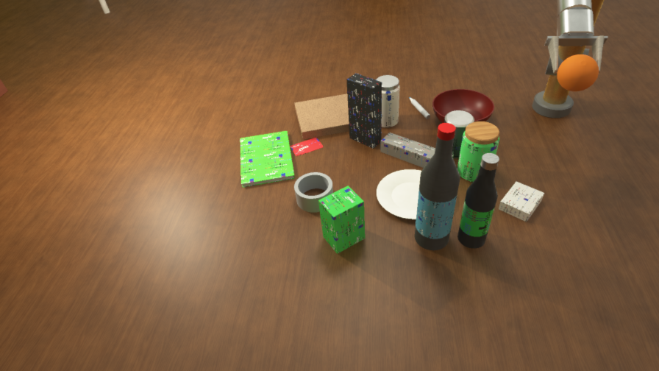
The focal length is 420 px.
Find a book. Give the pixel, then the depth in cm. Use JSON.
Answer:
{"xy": [265, 159], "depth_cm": 118.0}

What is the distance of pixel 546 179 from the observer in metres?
1.06

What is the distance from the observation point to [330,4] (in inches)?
80.09

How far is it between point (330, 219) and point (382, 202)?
7.72 inches

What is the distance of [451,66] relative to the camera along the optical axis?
150.8 centimetres

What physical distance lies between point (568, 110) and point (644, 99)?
267 millimetres

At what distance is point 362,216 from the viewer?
2.981 ft

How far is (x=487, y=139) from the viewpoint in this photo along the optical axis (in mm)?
976

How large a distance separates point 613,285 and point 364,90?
2.286ft

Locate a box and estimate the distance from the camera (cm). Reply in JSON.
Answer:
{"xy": [365, 110], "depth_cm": 113.0}

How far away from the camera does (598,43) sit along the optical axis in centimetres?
83.2

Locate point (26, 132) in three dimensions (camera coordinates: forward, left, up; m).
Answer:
(1.400, 1.011, 0.175)

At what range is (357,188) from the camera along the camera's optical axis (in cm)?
108.4

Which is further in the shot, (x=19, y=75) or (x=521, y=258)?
(x=19, y=75)

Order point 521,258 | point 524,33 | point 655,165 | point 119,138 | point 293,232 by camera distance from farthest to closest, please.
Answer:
point 524,33
point 119,138
point 655,165
point 293,232
point 521,258

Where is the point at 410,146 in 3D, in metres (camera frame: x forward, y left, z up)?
(1.131, -0.219, 0.106)

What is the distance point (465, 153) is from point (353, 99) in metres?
0.33

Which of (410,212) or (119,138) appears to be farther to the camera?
(119,138)

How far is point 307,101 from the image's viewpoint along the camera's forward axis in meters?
1.36
